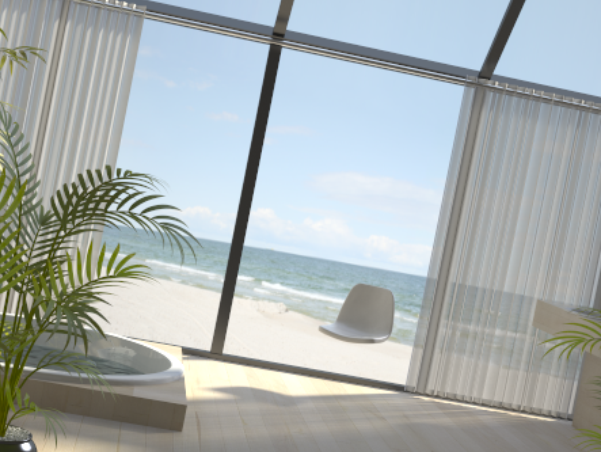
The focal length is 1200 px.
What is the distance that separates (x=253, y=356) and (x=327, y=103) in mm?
3954

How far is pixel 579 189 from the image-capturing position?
7.84 metres

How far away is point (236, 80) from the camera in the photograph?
1786 cm

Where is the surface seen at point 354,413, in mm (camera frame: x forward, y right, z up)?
(6806, 308, -1058)

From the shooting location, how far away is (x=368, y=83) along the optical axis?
1797cm

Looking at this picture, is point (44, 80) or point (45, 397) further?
point (44, 80)

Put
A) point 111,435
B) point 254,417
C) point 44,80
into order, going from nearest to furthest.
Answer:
1. point 111,435
2. point 254,417
3. point 44,80

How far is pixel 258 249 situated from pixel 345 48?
34.4 feet

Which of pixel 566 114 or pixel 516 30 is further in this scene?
pixel 516 30

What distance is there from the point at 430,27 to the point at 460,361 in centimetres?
1087

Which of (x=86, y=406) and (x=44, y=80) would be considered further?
(x=44, y=80)

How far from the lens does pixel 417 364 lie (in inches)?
305

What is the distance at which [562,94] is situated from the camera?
7.88 m

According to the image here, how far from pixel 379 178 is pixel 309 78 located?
5.99ft

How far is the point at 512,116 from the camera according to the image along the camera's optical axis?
7.72 metres

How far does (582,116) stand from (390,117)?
401 inches

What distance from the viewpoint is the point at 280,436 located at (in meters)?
5.83

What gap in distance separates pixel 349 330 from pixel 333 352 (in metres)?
10.8

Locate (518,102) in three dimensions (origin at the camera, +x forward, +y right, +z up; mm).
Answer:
(7745, 1416, 801)

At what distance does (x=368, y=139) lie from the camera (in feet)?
59.0

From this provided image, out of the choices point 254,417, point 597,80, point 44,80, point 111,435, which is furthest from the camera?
point 597,80

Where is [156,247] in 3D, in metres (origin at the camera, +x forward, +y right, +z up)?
(17.85, -2.13, -0.32)

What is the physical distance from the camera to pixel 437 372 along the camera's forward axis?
7.77 metres
